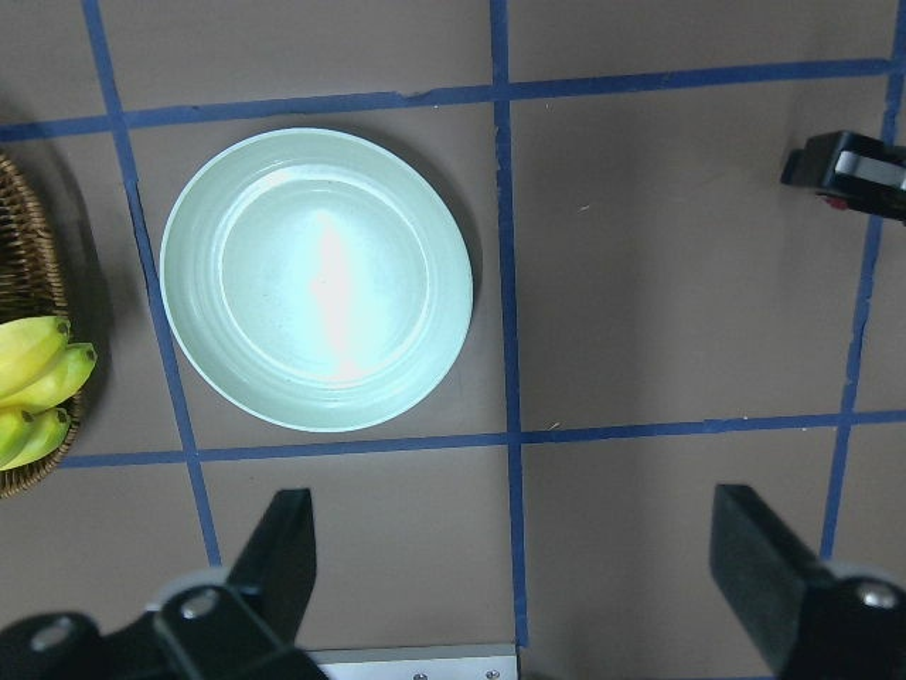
The width of the mint-green plate is 20 cm.
